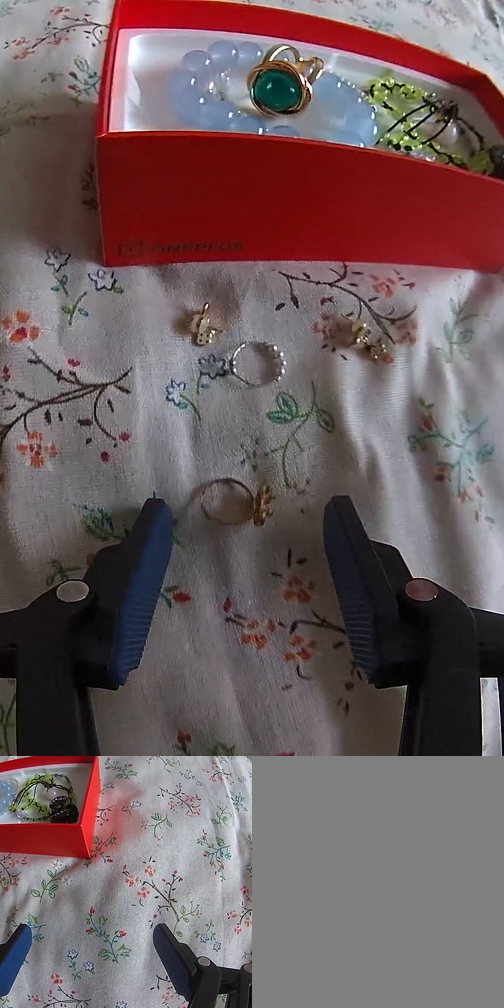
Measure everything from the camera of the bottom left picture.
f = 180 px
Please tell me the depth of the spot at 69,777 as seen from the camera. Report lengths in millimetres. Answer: 161 millimetres
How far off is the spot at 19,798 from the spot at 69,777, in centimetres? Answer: 6.1 centimetres
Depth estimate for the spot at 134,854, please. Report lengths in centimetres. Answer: 18.5 centimetres
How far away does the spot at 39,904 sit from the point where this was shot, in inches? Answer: 6.8 inches
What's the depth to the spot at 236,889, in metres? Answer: 0.190 metres
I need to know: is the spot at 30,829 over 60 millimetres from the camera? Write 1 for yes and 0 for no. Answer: 1
